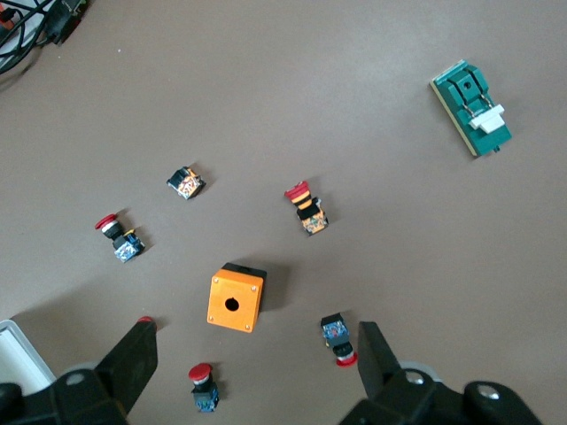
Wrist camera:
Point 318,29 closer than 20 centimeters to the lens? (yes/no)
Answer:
no
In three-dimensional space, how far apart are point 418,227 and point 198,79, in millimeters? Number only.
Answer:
397
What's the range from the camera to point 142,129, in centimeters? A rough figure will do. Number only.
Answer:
54
